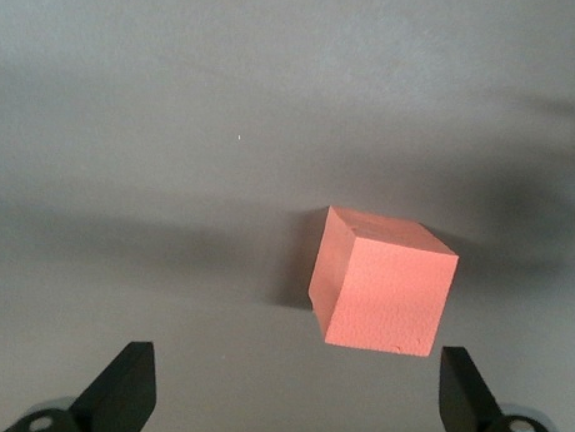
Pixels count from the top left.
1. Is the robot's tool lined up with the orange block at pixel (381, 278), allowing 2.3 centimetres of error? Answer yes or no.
No.
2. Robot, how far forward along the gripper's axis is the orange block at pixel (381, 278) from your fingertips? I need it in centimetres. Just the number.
8.0
